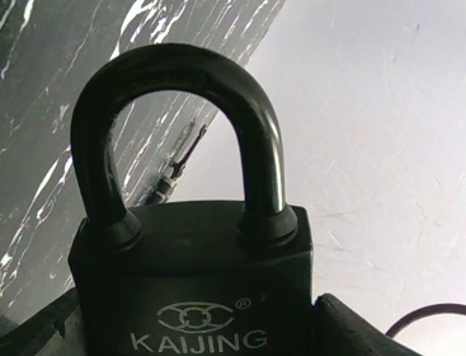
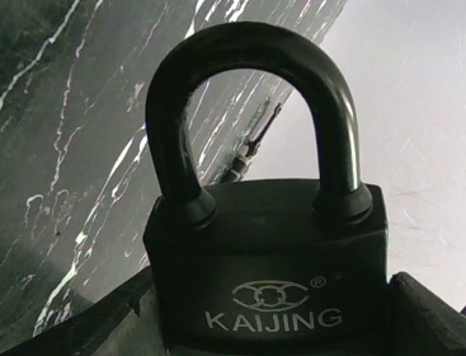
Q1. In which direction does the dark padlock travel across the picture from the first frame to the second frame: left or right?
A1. right

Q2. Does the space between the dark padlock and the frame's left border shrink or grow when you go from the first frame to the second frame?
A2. grow

